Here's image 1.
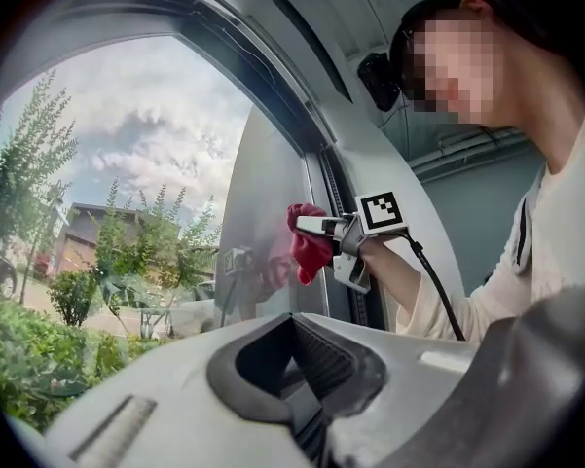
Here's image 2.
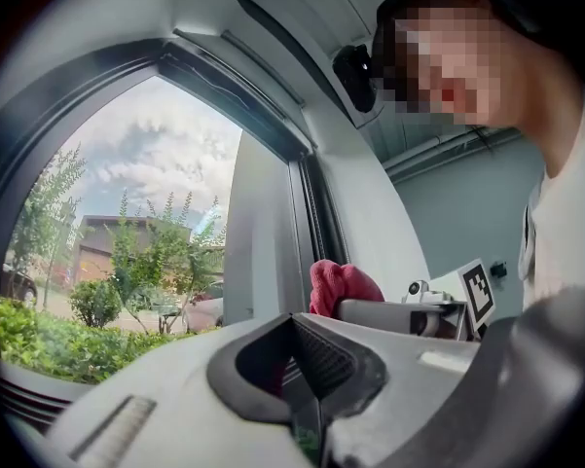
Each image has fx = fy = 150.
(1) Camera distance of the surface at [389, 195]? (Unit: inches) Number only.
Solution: 16.6
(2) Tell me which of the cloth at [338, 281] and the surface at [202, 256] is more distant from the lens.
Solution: surface at [202, 256]
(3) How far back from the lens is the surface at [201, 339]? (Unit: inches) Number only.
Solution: 2.4
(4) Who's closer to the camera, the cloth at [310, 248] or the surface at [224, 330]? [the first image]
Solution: surface at [224, 330]
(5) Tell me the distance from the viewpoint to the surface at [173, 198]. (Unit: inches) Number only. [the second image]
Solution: 70.5
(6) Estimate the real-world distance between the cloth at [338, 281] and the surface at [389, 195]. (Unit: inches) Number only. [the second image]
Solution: 17.0
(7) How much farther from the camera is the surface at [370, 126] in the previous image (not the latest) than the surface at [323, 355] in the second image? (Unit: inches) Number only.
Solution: 18.9
